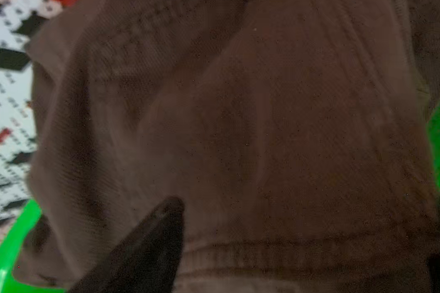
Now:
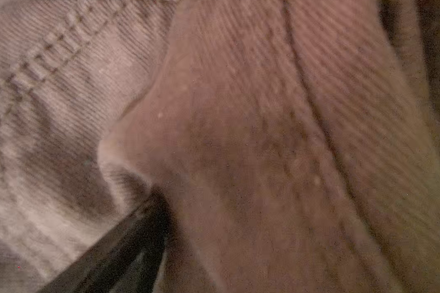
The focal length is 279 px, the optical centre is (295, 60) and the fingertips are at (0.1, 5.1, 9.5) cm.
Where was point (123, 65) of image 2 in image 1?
[202, 31]
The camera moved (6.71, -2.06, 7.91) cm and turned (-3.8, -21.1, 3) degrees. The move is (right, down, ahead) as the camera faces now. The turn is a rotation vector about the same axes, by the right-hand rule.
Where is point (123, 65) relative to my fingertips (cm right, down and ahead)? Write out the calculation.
In image 1: (202, 31)
Lens distortion: small
With the camera's turn undone = (202, 31) rotated by (3.8, 21.1, -3) degrees = (306, 16)
Shift in x = 306 − 123 = 183 px
Pixels from centre = 306 − 295 = 11 px
Depth = (focal length × move right − pixels from centre × move ahead) / shift = (279 × 6.71 − 11 × 7.91) / 183 = (1872.09 − 87.01) / 183 = 1785.08 / 183 = 9.8 cm
Right of the camera = (x − centre x) × depth / focal length = (123 − 295) × 9.8 / 279 = -6.0 cm
Down from the camera = (y − centre y) × depth / focal length = (65 − 60) × 9.8 / 279 = 0.2 cm
Offset = (right, down, depth) − fingertips = (-6.0, 0.2, 9.8) − (0.1, 5.1, 9.5) = (-6.1, -4.9, 0.3) cm
Between the fingers? no
